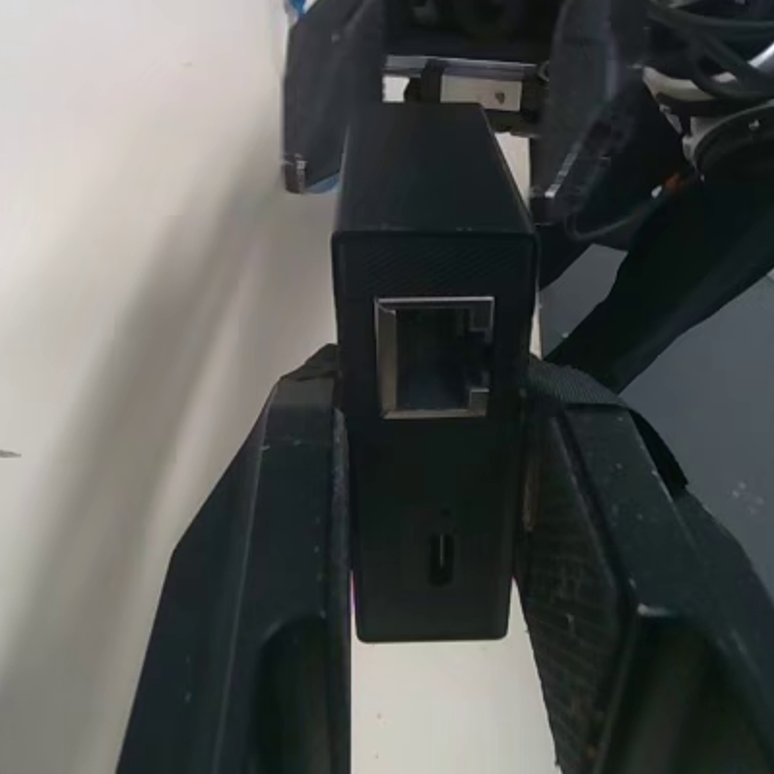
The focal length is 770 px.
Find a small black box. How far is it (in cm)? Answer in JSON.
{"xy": [433, 241], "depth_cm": 7.4}
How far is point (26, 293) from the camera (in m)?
0.241
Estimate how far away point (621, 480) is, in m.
0.067
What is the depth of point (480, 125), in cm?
10.2
